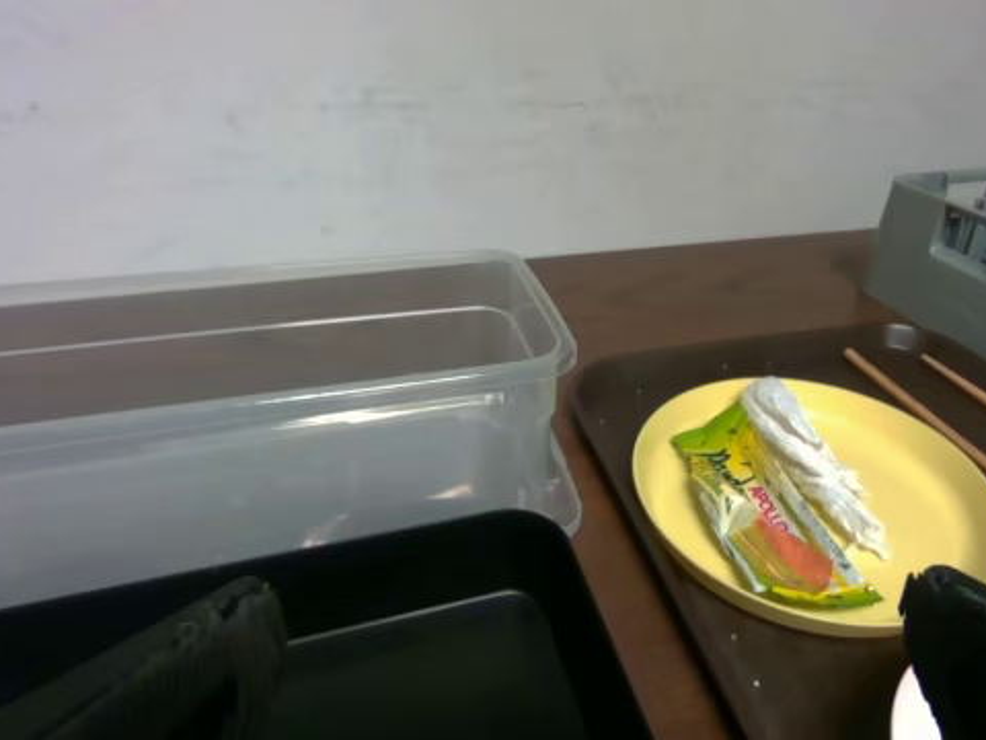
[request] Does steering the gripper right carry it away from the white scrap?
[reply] no
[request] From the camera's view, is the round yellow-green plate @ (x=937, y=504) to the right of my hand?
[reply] yes
